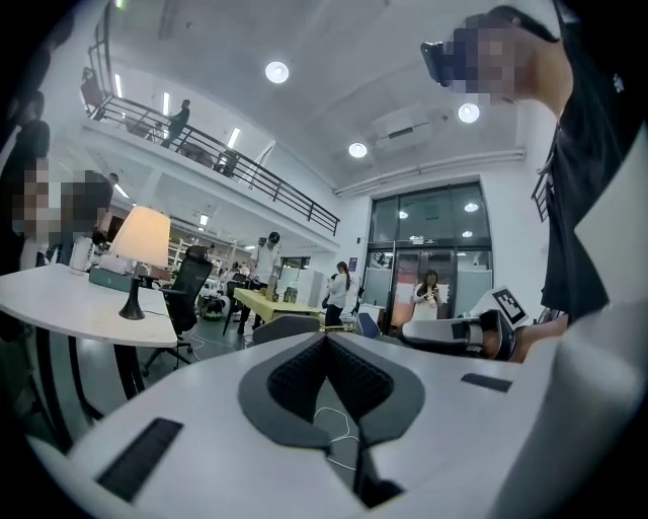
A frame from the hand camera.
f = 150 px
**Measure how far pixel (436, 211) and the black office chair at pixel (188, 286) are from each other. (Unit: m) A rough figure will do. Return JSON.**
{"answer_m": 5.5}

